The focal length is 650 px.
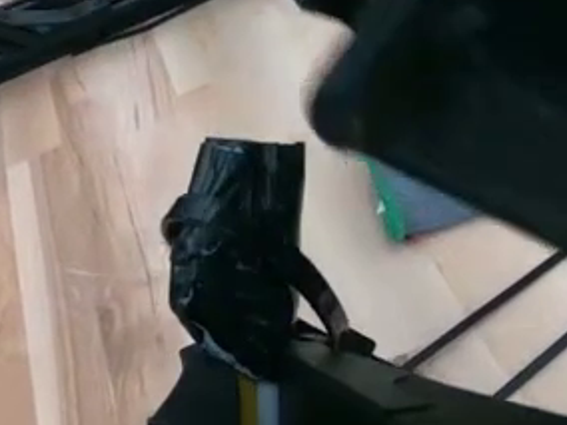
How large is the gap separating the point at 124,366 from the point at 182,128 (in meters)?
0.169

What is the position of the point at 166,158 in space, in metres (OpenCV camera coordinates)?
(-0.077, -0.035, 0.415)

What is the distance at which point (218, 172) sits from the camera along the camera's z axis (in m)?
0.103

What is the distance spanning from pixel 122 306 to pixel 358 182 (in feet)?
0.495

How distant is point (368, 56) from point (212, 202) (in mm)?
42

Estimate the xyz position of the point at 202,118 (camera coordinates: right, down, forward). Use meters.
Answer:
(-0.055, -0.062, 0.430)

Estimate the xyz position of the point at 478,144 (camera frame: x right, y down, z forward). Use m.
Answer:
(0.020, -0.007, 0.072)

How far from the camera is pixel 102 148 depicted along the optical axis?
43.0 centimetres

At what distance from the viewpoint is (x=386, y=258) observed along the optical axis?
34.7cm

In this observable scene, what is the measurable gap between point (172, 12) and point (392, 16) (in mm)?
468

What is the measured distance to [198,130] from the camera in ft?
1.393

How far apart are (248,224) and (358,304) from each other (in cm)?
24.0

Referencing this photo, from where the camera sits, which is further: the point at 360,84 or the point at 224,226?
the point at 224,226

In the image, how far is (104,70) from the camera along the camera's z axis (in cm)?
47.8

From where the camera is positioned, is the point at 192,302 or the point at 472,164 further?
the point at 192,302

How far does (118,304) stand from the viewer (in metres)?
0.354

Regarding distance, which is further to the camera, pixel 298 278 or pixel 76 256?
pixel 76 256

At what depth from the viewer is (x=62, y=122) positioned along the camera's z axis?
45.4cm

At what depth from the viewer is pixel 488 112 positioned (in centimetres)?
7.2

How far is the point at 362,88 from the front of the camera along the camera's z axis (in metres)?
0.070

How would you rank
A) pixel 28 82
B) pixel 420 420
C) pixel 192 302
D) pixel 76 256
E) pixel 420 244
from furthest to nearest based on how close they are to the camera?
1. pixel 28 82
2. pixel 76 256
3. pixel 420 244
4. pixel 192 302
5. pixel 420 420

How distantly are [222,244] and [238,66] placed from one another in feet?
1.214

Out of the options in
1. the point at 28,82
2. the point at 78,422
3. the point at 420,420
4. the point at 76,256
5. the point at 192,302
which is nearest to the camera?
the point at 420,420
